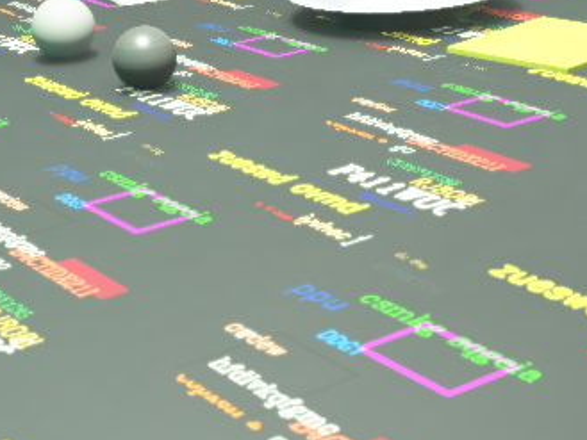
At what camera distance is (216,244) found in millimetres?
725

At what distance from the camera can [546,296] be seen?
2.104 feet

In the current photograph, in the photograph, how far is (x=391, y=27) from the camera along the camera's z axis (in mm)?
1085

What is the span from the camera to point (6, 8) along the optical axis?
1.25 metres

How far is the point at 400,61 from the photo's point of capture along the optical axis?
1013 mm

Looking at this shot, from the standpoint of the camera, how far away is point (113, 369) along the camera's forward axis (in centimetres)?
60.8

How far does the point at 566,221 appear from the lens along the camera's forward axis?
2.361ft

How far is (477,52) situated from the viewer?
1.01 meters
